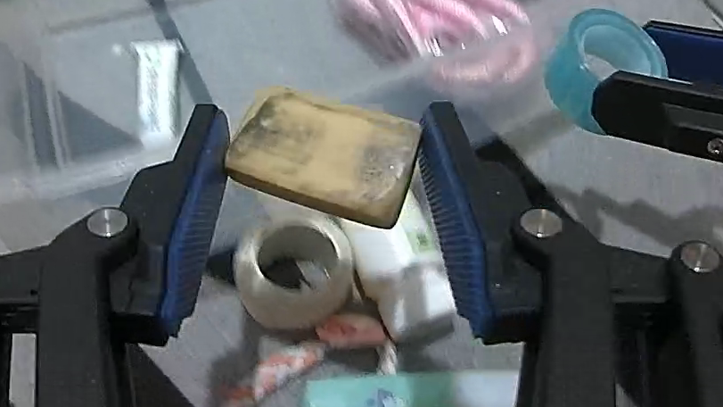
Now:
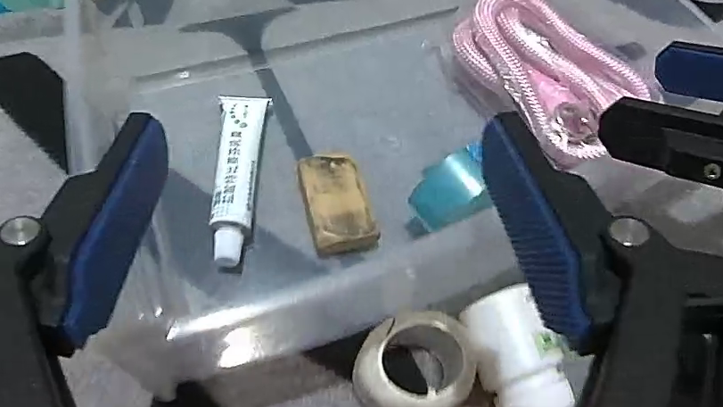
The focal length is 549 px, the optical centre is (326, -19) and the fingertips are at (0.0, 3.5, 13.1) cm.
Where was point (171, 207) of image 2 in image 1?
[70, 128]
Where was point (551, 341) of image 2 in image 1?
[426, 239]
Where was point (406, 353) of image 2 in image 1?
[291, 264]
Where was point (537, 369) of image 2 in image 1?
[414, 268]
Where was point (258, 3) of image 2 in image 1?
out of view
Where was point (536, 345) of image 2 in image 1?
[411, 245]
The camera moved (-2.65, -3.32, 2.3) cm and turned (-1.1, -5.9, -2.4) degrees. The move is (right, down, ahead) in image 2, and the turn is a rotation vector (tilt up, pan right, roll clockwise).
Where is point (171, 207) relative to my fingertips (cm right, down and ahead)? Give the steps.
In image 1: (70, 128)
Lens distortion: large, but it has little effect on this depth
Without the rotation = (70, 128) rotated by (1.1, 5.9, 2.4) degrees = (132, 102)
Shift in y = 102 - 207 = -105 px
Pixels from centre = 102 - (-19) = 121 px
Depth = (focal length · move down - pixels from centre · move ahead) / shift = (549 · (-3.32) - 121 · 2.3) / (-105) = (-1822.68 - 278.3) / (-105) = -2100.98 / (-105) = 20.0 cm
Right of the camera ≈ -6.2 cm
Down from the camera ≈ 9.0 cm
From the fingertips = (right, down, depth) - fingertips = (-6.2, 9.0, 20.0) - (0.0, 3.5, 13.1) = (-6.2, 5.5, 6.9) cm
Would closing now pinch that exact spot? no
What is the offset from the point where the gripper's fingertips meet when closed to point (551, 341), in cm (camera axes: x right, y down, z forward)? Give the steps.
In image 1: (426, 239)
Lens distortion: too large to triangulate
Depth by eye ≈ 14.0 cm
Right of the camera ≈ 7.4 cm
Down from the camera ≈ 11.8 cm
From the fingertips = (right, down, depth) - fingertips = (7.4, 11.8, 14.0) - (0.0, 3.5, 13.1) = (7.4, 8.3, 0.9) cm
Would closing now pinch that exact spot? no
